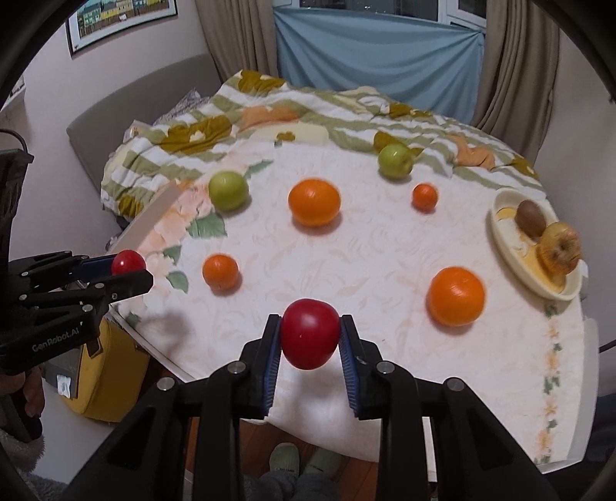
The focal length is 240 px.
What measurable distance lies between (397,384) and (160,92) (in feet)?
5.162

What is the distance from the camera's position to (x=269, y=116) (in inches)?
32.08

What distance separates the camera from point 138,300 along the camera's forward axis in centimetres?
22.8

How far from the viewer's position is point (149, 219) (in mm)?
281

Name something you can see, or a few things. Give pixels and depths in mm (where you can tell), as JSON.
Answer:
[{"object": "cream oval dish", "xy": [512, 254]}, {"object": "yellow-brown apple", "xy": [560, 248]}, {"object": "yellow box", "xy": [111, 370]}, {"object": "kiwi", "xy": [531, 219]}, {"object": "floral cloth", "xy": [365, 246], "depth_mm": 256}, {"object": "striped blanket", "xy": [215, 135], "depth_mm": 856}]

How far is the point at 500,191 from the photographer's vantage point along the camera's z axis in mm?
256

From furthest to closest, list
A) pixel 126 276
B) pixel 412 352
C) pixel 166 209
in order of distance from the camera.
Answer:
pixel 166 209
pixel 412 352
pixel 126 276

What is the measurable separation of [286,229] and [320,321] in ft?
0.617

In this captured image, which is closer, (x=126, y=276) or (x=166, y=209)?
(x=126, y=276)

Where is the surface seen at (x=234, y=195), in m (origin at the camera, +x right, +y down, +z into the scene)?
(-0.093, -0.085, 0.281)

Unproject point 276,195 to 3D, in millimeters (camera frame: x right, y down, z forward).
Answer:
(-44, -93, 315)

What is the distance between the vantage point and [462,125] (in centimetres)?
88.2

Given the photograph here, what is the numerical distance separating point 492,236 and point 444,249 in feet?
0.318

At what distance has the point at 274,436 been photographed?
2.327ft

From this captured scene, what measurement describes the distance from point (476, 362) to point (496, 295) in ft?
0.286

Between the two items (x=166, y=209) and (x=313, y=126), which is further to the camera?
(x=313, y=126)

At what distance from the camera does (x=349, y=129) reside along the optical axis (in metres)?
0.753

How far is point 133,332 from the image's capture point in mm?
188
